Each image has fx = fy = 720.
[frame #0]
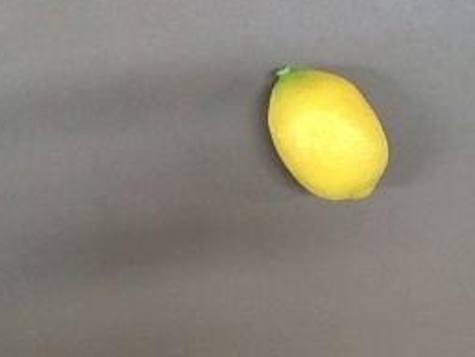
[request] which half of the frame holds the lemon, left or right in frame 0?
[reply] right
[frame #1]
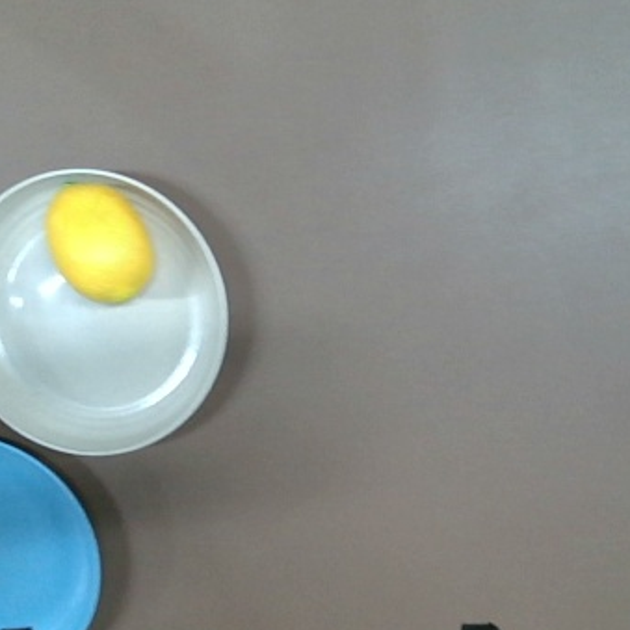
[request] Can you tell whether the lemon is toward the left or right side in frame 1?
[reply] left
